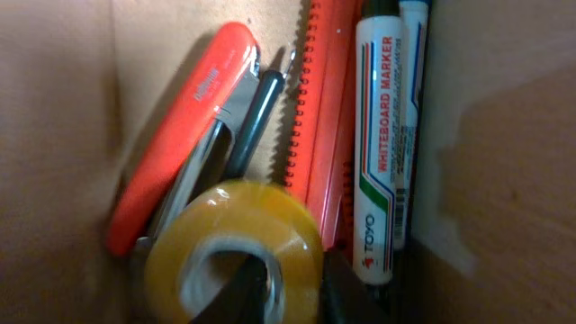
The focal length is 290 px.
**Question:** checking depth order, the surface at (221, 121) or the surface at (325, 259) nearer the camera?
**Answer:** surface at (325, 259)

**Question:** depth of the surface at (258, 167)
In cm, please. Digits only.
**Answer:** 13.0

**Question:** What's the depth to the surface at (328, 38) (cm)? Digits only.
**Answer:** 11.3

